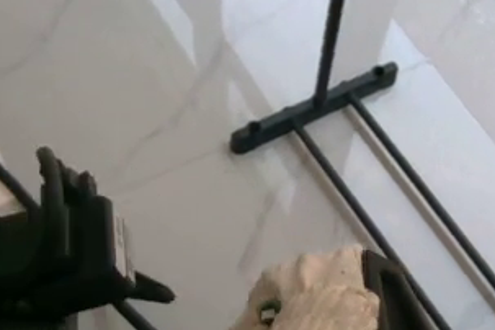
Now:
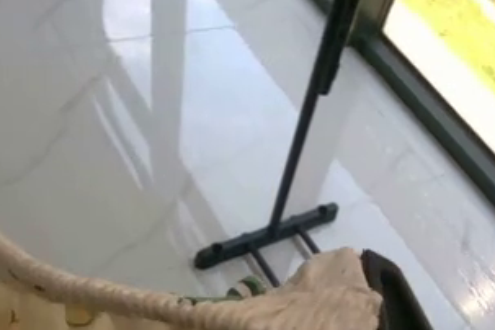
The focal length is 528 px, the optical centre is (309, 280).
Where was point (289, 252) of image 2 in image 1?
[341, 128]
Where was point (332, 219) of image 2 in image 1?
[390, 83]
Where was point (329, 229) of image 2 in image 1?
[387, 96]
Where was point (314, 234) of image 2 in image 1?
[369, 103]
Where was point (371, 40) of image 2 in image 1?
out of view
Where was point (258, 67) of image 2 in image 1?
out of view
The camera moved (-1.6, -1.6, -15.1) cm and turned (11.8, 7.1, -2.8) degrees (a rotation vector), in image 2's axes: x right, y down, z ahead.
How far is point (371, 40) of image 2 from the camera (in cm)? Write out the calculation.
In image 1: out of view, so can't triangulate
Estimated depth ≈ 136.0 cm
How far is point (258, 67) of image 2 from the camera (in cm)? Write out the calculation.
In image 1: out of view, so can't triangulate
Estimated depth ≈ 136.7 cm
